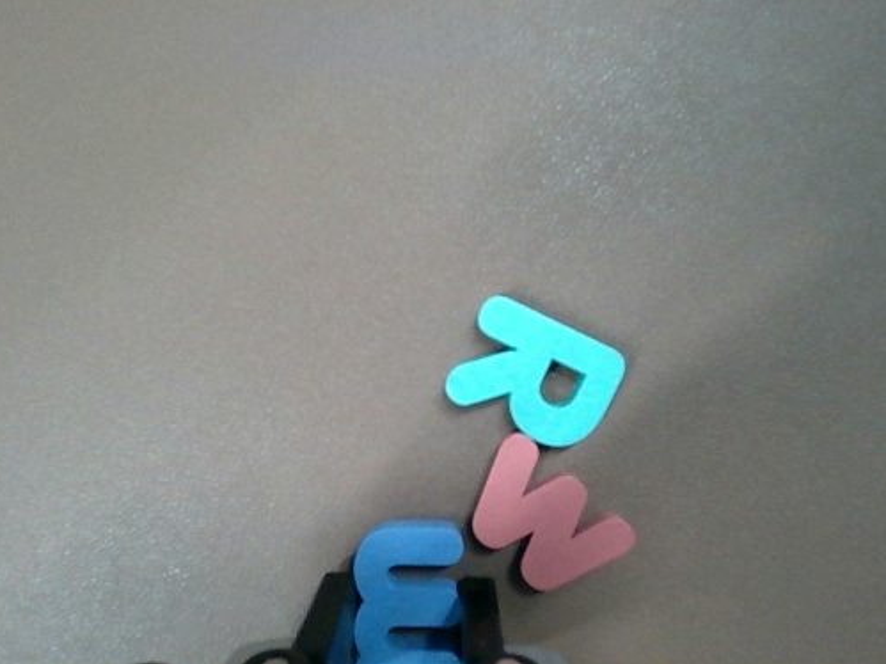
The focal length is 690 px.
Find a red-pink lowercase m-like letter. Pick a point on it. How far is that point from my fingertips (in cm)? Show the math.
Where the fingertips would meet: at (408, 635), depth ≈ 16.4 cm
Red-pink lowercase m-like letter: at (553, 524), depth ≈ 14.9 cm
Forward = object depth - fingertip depth = 14.9 - 16.4 = -1.5 cm
Right of the fingertips ≈ 3.2 cm
Down from the fingertips ≈ -3.0 cm
Total distance = sqrt(forward^2 + right^2 + down^2) = sqrt((-1.5)^2 + 3.2^2 + (-3.0)^2) = 4.6 cm
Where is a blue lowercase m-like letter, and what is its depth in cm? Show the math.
Location: (412, 597)
Edges: (359, 605), (460, 605)
Size in the image = 460 - 359 = 101 px
True size ≈ 2.2 cm
Depth = focal length * true size / size in the image = 690 * 2.2 / 101 = 15.0 cm
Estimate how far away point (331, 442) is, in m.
0.159
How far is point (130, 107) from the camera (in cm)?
16.0
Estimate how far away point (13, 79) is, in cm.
16.1
